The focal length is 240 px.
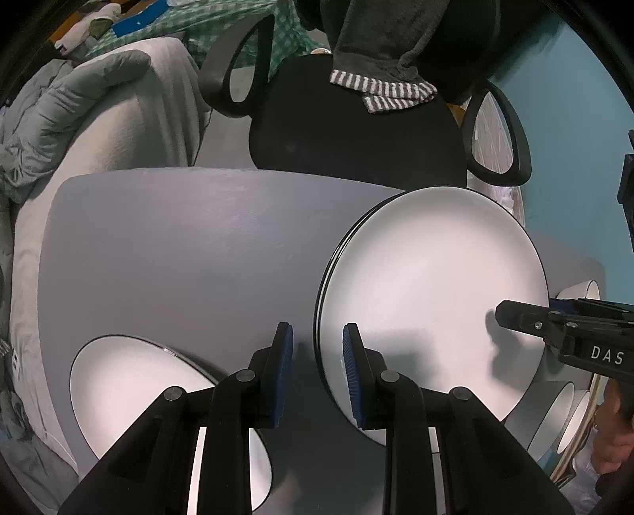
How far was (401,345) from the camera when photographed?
0.132m

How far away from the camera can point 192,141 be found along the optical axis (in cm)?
74.3

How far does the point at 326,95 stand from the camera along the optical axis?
0.404 m

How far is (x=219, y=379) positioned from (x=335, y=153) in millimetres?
391

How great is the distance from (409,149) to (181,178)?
1.394 ft

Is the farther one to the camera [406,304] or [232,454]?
[406,304]

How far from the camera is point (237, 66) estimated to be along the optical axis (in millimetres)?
840

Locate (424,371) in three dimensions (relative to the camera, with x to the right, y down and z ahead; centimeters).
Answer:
(6.8, 6.5, 13.1)

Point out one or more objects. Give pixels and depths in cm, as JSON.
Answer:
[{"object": "black office chair", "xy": [357, 131], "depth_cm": 40.6}, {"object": "white bowl", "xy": [131, 396], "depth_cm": 12.5}, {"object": "striped cloth", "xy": [396, 91], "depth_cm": 40.4}, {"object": "grey table", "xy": [178, 258], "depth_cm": 14.7}]

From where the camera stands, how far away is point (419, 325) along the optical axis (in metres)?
0.135

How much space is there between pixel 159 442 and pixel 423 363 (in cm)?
14.2

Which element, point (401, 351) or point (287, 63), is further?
point (287, 63)

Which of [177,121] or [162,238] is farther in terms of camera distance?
[177,121]

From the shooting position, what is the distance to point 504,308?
0.122m

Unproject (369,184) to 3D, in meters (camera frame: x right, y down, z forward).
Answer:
(0.040, -0.062, 0.171)

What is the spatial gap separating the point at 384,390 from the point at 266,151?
413mm

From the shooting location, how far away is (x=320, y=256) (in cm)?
16.1

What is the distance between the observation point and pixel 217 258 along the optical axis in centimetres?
15.1
